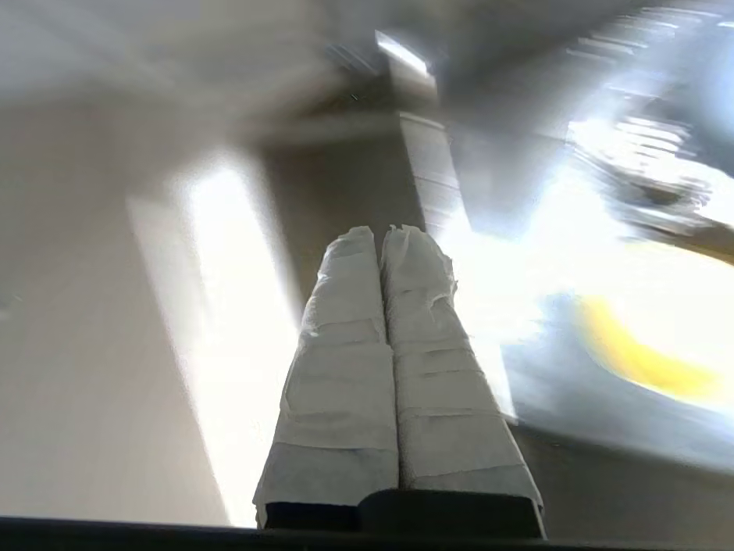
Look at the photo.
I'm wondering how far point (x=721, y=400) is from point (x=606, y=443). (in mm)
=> 122 mm
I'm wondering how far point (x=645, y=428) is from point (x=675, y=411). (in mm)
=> 38 mm
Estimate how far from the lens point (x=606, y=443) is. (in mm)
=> 522 mm
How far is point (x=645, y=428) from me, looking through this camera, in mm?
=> 492 mm
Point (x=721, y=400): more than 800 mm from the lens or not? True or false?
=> false
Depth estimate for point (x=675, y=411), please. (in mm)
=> 464 mm
